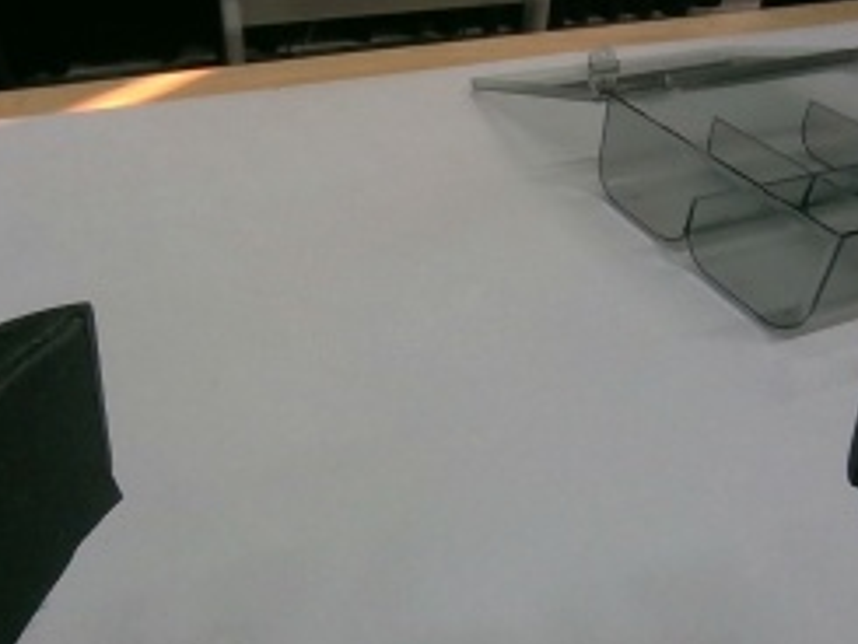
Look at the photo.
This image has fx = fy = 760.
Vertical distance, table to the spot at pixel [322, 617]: 0 mm
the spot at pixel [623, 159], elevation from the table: 24 mm
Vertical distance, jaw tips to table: 92 mm
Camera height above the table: 167 mm
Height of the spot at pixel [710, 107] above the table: 32 mm
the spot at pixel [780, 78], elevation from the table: 40 mm
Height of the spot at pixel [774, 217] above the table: 39 mm
